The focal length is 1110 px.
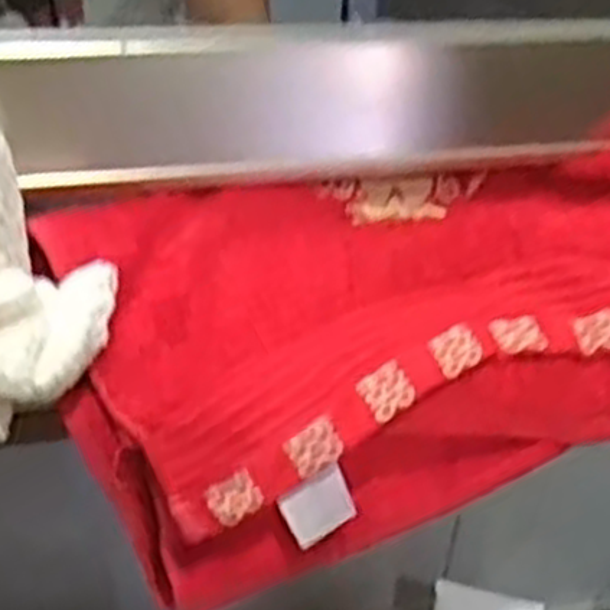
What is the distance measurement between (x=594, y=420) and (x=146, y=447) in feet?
0.625

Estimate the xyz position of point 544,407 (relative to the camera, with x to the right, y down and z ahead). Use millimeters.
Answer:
(101, 43, 465)

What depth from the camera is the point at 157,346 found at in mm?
435

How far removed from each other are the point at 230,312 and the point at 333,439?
6.5 cm

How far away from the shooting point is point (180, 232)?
46.0 centimetres

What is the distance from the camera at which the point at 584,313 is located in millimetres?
487

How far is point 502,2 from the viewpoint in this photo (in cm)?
104.5

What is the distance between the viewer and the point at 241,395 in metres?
0.432

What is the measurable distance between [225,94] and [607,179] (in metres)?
0.219

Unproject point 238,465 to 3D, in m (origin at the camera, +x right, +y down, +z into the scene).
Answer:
(-0.026, 0.062, 0.429)

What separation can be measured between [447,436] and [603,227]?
0.422 ft

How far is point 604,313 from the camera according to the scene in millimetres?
474

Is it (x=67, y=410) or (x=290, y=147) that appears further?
(x=290, y=147)

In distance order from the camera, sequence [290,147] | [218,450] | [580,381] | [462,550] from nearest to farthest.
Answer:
1. [218,450]
2. [580,381]
3. [290,147]
4. [462,550]

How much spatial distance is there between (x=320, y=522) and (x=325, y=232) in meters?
0.123

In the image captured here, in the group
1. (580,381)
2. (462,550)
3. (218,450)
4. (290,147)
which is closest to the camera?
(218,450)

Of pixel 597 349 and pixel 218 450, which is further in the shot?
pixel 597 349

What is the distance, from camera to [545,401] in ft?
1.526

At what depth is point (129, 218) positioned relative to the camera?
45.5 centimetres

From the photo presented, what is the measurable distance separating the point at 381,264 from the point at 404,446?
0.079m

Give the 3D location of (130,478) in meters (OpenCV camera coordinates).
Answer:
(-0.067, 0.067, 0.428)

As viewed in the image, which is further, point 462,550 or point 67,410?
point 462,550

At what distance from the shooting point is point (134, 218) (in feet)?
1.499
